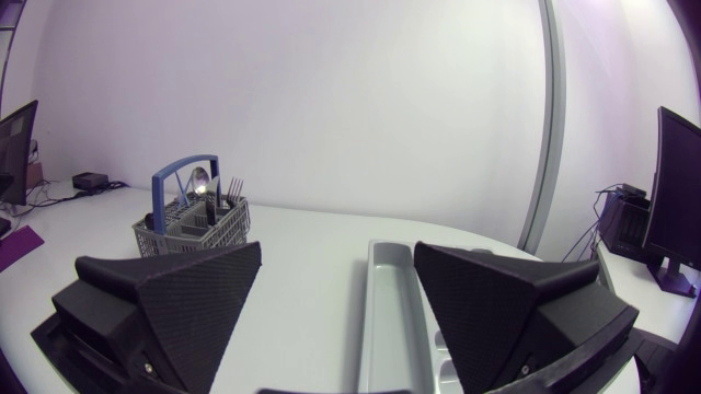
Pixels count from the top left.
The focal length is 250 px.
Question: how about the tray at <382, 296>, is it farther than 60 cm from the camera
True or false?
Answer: False

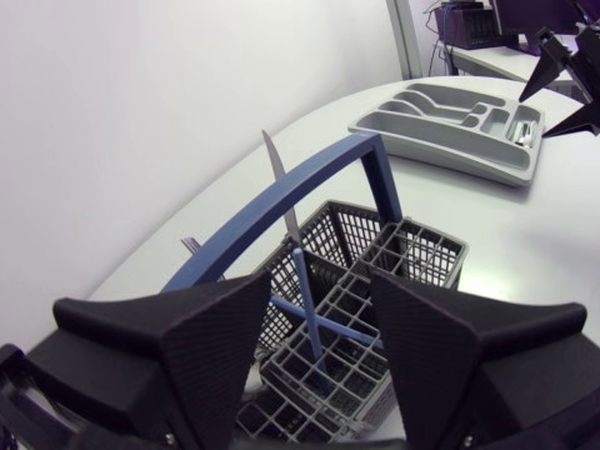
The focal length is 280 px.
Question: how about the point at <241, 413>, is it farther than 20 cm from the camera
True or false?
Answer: False

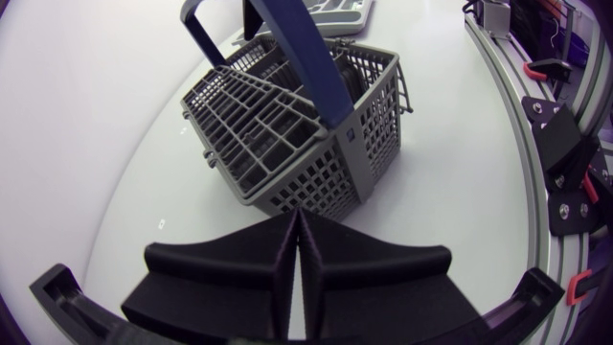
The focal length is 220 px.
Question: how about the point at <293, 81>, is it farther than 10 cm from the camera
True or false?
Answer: True

